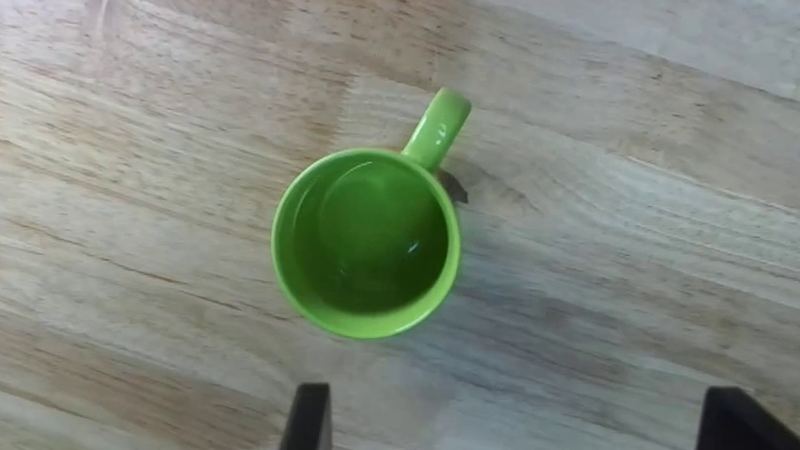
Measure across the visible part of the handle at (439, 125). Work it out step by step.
Actual size ≈ 3.7 cm
Edges: (418, 162), (458, 93)
Apparent size = √((458 - 418)² + (162 - 93)²) = 80 px
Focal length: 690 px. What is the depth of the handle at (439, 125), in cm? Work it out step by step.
Distance from the camera = focal length × actual size / apparent size = 690 × 3.7 / 80 = 31.9 cm
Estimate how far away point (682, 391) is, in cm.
41.1
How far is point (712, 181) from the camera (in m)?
0.38
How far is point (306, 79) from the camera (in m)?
0.38
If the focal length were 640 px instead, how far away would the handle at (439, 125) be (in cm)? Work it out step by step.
Distance from the camera = focal length × actual size / apparent size = 640 × 3.7 / 80 = 29.6 cm
